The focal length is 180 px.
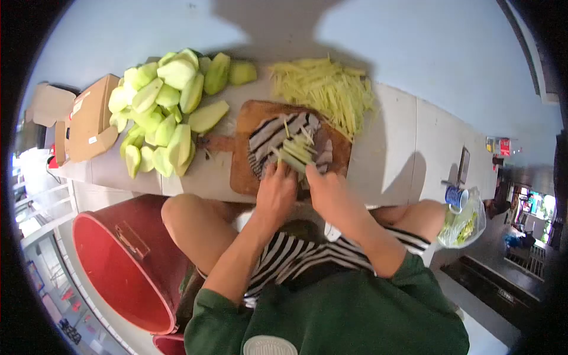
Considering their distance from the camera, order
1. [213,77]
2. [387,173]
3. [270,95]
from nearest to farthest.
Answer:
[213,77]
[270,95]
[387,173]

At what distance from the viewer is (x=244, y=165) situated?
423 mm

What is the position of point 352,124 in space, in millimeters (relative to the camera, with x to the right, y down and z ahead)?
(152, -128, 423)

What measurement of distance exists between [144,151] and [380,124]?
26.89 inches

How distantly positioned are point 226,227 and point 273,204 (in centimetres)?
17.1

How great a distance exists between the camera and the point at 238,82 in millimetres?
404

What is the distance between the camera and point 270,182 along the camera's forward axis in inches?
12.96

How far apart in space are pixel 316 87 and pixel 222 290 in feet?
1.561

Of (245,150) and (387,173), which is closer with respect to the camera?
(245,150)

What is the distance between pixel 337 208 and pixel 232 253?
0.659 feet

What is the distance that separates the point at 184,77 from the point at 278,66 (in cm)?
24.0

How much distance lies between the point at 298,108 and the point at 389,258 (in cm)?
39.0

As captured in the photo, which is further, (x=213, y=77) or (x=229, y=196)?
(x=229, y=196)

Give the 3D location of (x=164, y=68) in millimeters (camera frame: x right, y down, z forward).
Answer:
(-305, -257, 295)

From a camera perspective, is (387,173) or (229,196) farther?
(387,173)

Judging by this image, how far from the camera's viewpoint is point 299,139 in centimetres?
42.1

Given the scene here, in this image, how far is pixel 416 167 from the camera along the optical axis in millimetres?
528

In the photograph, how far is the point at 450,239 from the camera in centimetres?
62.8

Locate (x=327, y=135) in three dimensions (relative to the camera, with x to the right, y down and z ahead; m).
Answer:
(0.087, -0.099, 0.434)

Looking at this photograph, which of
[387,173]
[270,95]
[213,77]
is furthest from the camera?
[387,173]

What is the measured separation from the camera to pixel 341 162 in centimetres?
45.6

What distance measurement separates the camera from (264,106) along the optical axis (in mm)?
410

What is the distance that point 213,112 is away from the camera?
40.0cm
